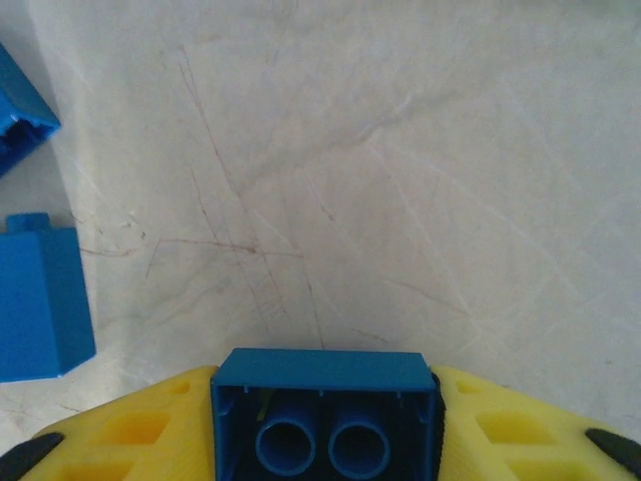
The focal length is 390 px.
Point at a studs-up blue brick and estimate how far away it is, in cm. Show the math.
Position in the image: (45, 321)
Endpoints: (47, 215), (47, 377)
Apparent span = 377 - 215 = 162 px
Real span ≈ 4.2 cm
Distance from the camera = focal length * real span / apparent span = 390 * 4.2 / 162 = 10.1 cm
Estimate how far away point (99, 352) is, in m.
0.12
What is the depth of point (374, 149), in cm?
10.6
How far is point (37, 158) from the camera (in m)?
0.11
